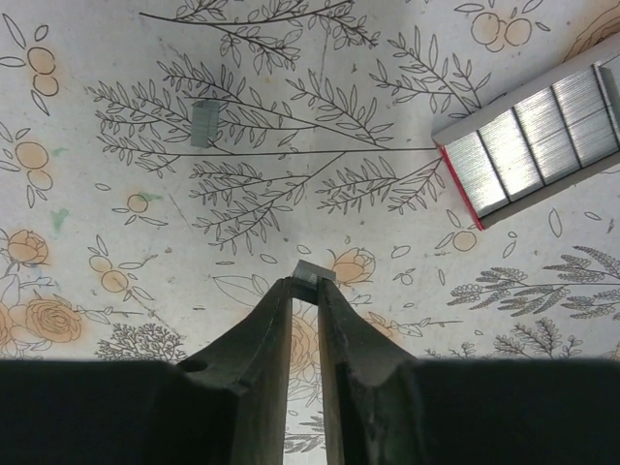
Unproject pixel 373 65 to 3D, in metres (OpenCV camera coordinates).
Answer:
(0.021, -0.056, 0.141)

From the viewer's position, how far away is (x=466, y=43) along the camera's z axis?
137mm

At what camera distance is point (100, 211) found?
170mm

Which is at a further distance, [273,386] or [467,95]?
[467,95]

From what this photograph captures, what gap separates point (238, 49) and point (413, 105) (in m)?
0.062

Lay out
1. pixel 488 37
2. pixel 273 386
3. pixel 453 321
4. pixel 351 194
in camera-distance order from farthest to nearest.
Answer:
pixel 453 321 > pixel 351 194 > pixel 488 37 > pixel 273 386

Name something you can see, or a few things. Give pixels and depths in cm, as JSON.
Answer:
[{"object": "staple strip", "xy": [315, 275], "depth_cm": 15.0}]

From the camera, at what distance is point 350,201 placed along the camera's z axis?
163mm

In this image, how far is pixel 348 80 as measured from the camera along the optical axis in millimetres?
143

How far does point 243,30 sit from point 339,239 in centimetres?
8.4

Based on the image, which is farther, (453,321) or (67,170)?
(453,321)

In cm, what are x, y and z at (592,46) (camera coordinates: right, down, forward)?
(9.1, -6.0, 13.5)

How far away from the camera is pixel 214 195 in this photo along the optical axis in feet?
0.539

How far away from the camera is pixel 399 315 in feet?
0.613

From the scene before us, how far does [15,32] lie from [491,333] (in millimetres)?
220

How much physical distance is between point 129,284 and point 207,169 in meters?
0.068

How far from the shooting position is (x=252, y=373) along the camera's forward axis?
68mm

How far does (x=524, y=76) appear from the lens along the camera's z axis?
5.52 inches
